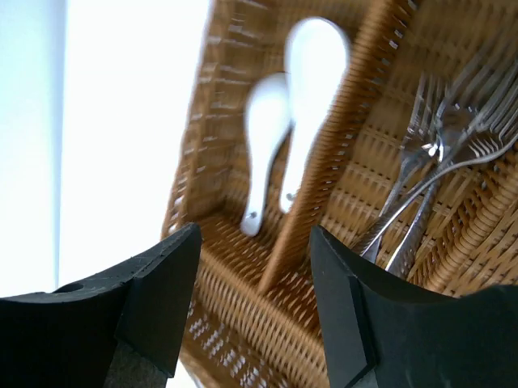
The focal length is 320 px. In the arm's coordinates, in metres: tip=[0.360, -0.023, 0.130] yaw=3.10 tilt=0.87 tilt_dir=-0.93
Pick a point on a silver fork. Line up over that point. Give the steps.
Silver fork: at (470, 145)
Where the gripper would land: (346, 190)
Error right in the image ≈ 0.075 m
Error up in the image ≈ 0.037 m
Image right, in the arm's axes = (cos(yaw), sin(yaw)) = (cos(3.10), sin(3.10)) = (-0.999, 0.042)
Image up, in the arm's axes = (-sin(yaw), cos(yaw)) = (-0.042, -0.999)
Move = error right × image right + error up × image up = 0.075 × (-0.999, 0.042) + 0.037 × (-0.042, -0.999) = (-0.076, -0.034) m
Target = tip + move = (0.360, -0.023) + (-0.076, -0.034) = (0.284, -0.057) m
Length of the move = √((-0.076)² + (-0.034)²) = 0.083 m
Lined up to begin with (within 0.02 m)? 0.083 ≥ 0.02, so no
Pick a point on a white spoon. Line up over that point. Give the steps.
White spoon: at (267, 111)
Where the gripper would land: (346, 190)
Error right in the image ≈ -0.054 m
Error up in the image ≈ 0.056 m
Image right, in the arm's axes = (cos(yaw), sin(yaw)) = (cos(3.10), sin(3.10)) = (-0.999, 0.042)
Image up, in the arm's axes = (-sin(yaw), cos(yaw)) = (-0.042, -0.999)
Move = error right × image right + error up × image up = -0.054 × (-0.999, 0.042) + 0.056 × (-0.042, -0.999) = (0.052, -0.058) m
Target = tip + move = (0.360, -0.023) + (0.052, -0.058) = (0.412, -0.081) m
Length of the move = √(0.052² + (-0.058)²) = 0.078 m
Lined up to begin with (within 0.02 m)? 0.078 ≥ 0.02, so no
